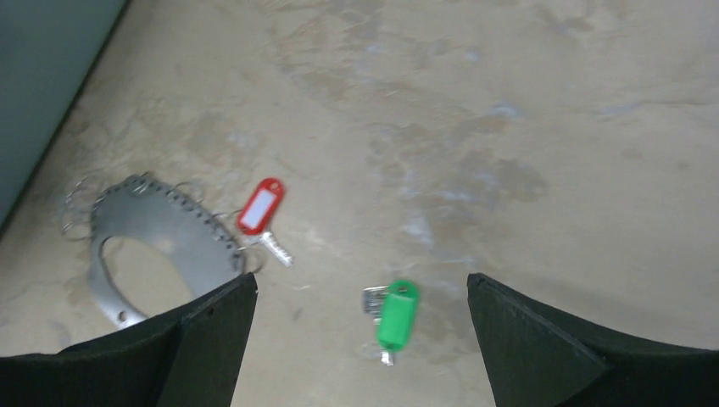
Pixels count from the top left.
Name the side of the green key seen at <403, 294> where the red-tagged key seen at <253, 218> isn't, right or left.
(A) left
(B) right
(B) right

If the image were rotated 90 degrees counterclockwise, would the red-tagged key seen at <253, 218> be below or above the green key seen at <403, 294>?
(A) above
(B) below
(B) below

Turn the image a quarter turn anticlockwise: which of the red-tagged key seen at <253, 218> or the green key seen at <403, 294> is then nearer the left-hand edge?
(A) the red-tagged key
(B) the green key
(A) the red-tagged key

If a waterline drawn on the image rose steadily from its bottom edge, which of the red-tagged key seen at <253, 218> or the green key seen at <403, 294> would it reach last?
(A) the green key
(B) the red-tagged key
(B) the red-tagged key

